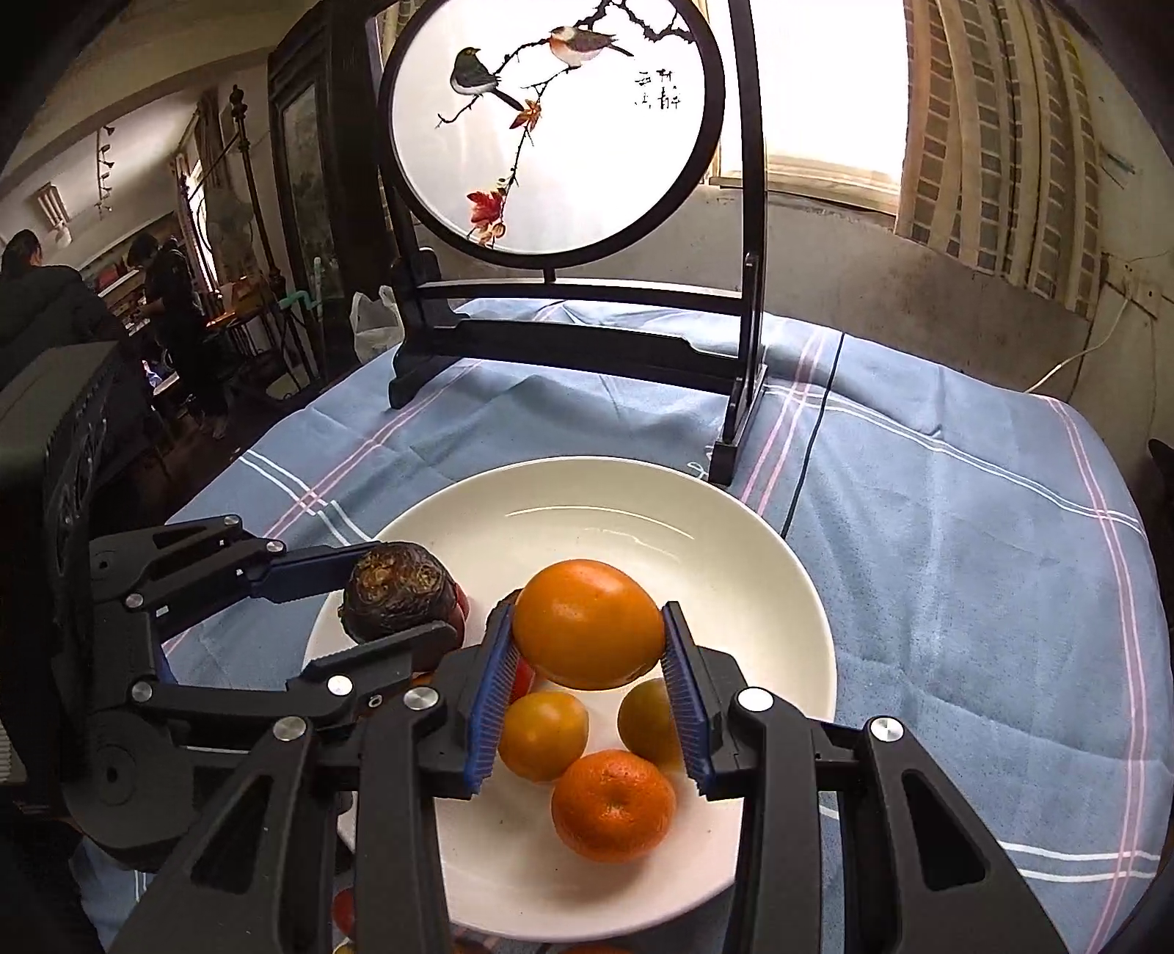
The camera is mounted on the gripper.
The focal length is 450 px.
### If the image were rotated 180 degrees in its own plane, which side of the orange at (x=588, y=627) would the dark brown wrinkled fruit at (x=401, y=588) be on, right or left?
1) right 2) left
1)

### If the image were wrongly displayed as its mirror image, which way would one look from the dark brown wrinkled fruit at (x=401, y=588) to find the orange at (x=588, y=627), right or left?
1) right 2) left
2)

